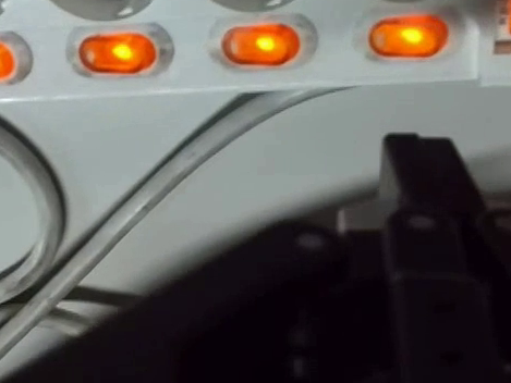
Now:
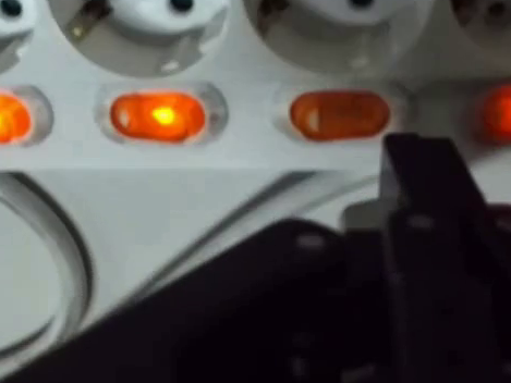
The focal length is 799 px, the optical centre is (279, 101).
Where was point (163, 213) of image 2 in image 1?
[122, 147]
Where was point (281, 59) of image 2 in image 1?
[213, 2]
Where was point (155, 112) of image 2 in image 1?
[115, 50]
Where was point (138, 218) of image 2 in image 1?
[101, 152]
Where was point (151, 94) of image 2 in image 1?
[112, 35]
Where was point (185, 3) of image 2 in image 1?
out of view
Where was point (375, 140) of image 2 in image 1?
[289, 63]
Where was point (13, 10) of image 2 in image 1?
out of view
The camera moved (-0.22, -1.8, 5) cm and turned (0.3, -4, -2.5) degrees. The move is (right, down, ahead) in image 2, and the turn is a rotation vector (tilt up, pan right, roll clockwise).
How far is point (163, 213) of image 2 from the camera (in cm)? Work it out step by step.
In image 1: (122, 147)
Lens distortion: small
Without the rotation = (122, 147) rotated by (-0.3, 4, 2.5) degrees = (177, 145)
Disparity in y = 145 - 213 = -68 px
Pixels from centre = 145 - 101 = 44 px
Depth = (focal length * move down - pixels from centre * move ahead) / disparity = (799 * (-1.8) - 44 * 5) / (-68) = (-1438.2 - 220) / (-68) = -1658.2 / (-68) = 24.4 cm
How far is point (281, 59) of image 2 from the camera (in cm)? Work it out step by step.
In image 1: (213, 2)
Lens distortion: small
Without the rotation = (213, 2) rotated by (-0.3, 4, 2.5) degrees = (273, 5)
Disparity in y = 5 - 59 = -54 px
Pixels from centre = 5 - 101 = -96 px
Depth = (focal length * move down - pixels from centre * move ahead) / disparity = (799 * (-1.8) - (-96) * 5) / (-54) = (-1438.2 - (-480)) / (-54) = -958.2 / (-54) = 17.7 cm
